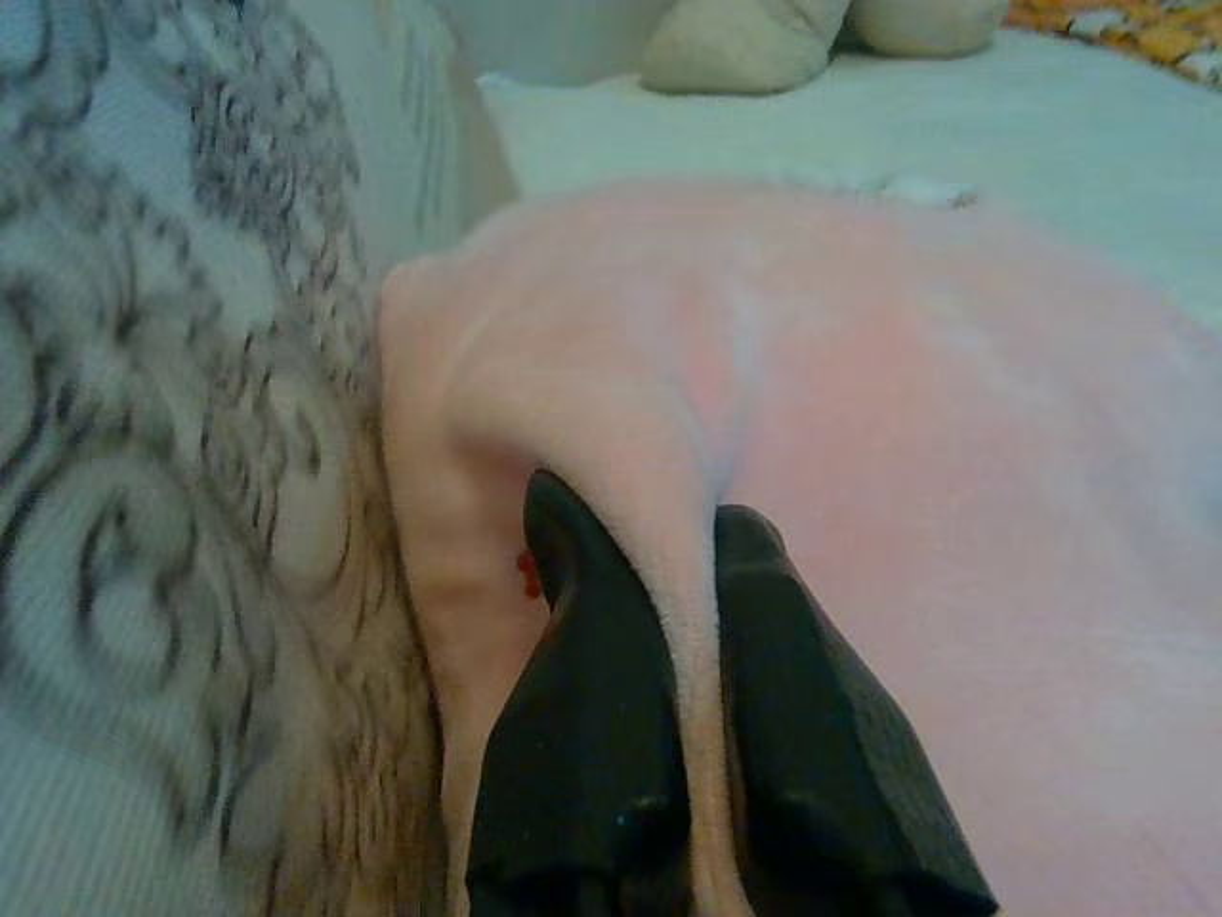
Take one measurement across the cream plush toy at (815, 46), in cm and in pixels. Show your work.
True size ~ 43.5 cm
Opposite edges: (648, 46), (984, 46)
Size in pixels = 984 - 648 = 336 px
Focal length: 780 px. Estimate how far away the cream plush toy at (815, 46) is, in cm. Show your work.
Depth = focal length * true size / size in pixels = 780 * 43.5 / 336 = 101.0 cm
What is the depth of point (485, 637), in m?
0.118
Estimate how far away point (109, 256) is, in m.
0.112
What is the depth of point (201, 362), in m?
0.125
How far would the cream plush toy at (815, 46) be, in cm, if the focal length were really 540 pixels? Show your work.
Depth = focal length * true size / size in pixels = 540 * 43.5 / 336 = 69.9 cm
